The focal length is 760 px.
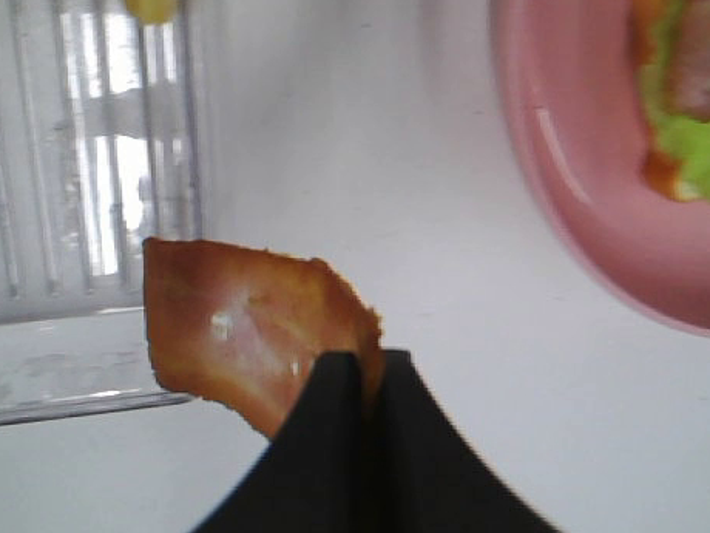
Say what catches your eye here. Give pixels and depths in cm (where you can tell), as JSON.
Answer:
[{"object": "pinched strip", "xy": [253, 326]}, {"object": "plate", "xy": [561, 178], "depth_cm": 24.7}]

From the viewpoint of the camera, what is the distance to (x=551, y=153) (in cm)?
24.5

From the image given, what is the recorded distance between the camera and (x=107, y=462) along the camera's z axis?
0.27m

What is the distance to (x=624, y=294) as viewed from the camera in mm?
242

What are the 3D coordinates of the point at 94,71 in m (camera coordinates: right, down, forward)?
(-0.076, -0.057, 0.221)

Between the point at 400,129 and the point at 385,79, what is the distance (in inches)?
0.67

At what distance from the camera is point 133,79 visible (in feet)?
0.73

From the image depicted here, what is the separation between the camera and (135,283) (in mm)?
247

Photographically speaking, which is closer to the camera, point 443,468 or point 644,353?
point 443,468

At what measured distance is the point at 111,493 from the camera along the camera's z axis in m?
0.27

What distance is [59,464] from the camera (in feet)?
0.87

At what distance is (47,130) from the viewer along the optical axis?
0.23 meters

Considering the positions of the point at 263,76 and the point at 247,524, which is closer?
the point at 247,524

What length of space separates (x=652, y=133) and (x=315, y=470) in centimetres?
19.0

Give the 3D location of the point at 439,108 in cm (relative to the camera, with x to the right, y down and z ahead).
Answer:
(2.7, -5.1, 24.3)

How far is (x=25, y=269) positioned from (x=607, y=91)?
19.2cm

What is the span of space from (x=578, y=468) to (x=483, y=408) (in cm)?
5.0

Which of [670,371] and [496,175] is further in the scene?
[670,371]
